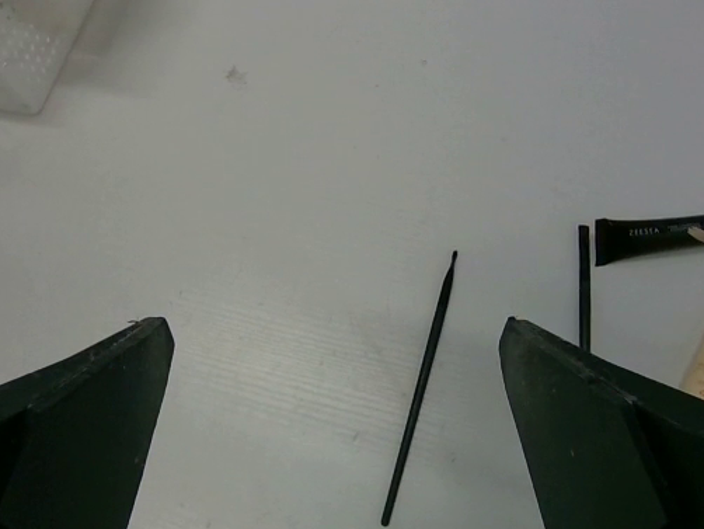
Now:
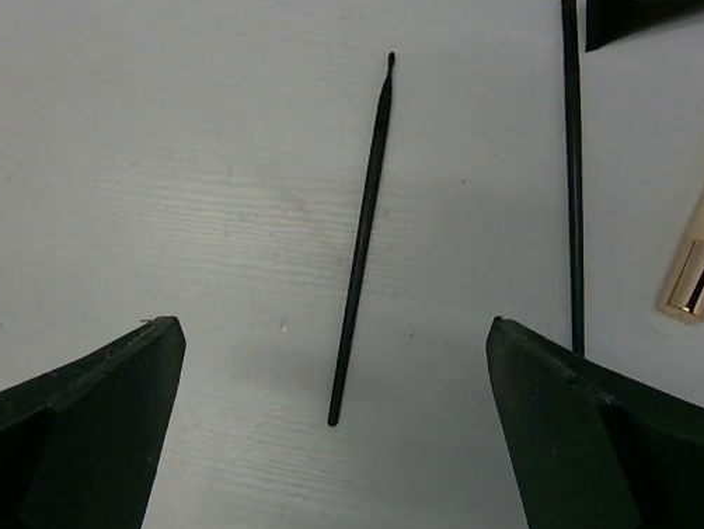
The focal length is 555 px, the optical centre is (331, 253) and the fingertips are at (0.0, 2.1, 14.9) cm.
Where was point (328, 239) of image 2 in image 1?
[396, 378]
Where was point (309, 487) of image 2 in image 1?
out of view
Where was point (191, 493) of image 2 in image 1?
out of view
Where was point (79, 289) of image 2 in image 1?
[206, 390]
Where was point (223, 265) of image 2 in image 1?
[316, 387]
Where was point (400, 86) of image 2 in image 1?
[459, 274]
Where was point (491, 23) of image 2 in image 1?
[527, 239]
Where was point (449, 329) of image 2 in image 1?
[483, 456]
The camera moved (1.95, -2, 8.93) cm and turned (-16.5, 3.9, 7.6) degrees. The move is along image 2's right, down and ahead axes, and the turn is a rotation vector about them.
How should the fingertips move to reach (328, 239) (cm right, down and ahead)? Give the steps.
Match in image 1: (396, 378)
Lens distortion: small
Corrected for the turn = (396, 378) rotated by (16.5, -3.9, -7.6) degrees = (362, 209)
Shift in x = 362 - 328 = 34 px
Pixels from centre = 362 - 331 = 31 px
Depth = (focal length · move right - pixels from centre · move ahead) / shift = (555 · 1.95 - 31 · 8.93) / 34 = (1082.25 - 276.83) / 34 = 805.42 / 34 = 23.7 cm
Right of the camera = (x - centre x) · depth / focal length = (328 - 331) · 23.7 / 555 = -0.1 cm
Down from the camera = (y - centre y) · depth / focal length = (239 - 253) · 23.7 / 555 = -0.6 cm
Offset = (right, down, depth) - fingertips = (-0.1, -0.6, 23.7) - (0.0, 2.1, 14.9) = (-0.1, -2.7, 8.8) cm
Would closing now pinch that exact spot? no
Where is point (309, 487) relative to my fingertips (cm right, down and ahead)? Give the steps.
Match in image 1: out of view, so can't triangulate
Depth by eye ≈ 22.9 cm
Right of the camera = (x - centre x) · depth / focal length = (309 - 331) · 22.9 / 555 = -0.9 cm
Down from the camera = (y - centre y) · depth / focal length = (487 - 253) · 22.9 / 555 = 9.7 cm
Offset = (right, down, depth) - fingertips = (-0.9, 9.7, 22.9) - (0.0, 2.1, 14.9) = (-0.9, 7.6, 8.0) cm
Would closing now pinch that exact spot? no
